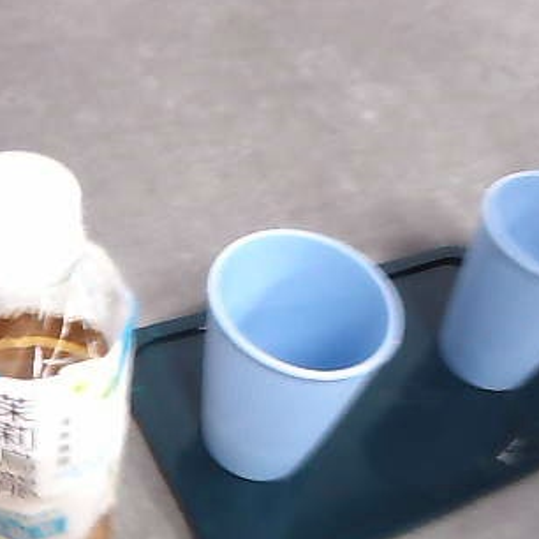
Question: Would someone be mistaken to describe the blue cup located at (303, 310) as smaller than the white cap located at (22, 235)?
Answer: yes

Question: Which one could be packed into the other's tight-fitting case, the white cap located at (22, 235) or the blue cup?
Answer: the white cap

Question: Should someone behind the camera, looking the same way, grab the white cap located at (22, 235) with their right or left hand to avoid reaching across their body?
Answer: left

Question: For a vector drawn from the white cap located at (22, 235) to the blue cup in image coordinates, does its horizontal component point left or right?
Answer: right

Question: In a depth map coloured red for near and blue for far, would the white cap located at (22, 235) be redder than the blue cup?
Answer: yes

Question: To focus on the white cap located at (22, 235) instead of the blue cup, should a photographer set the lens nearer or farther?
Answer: nearer

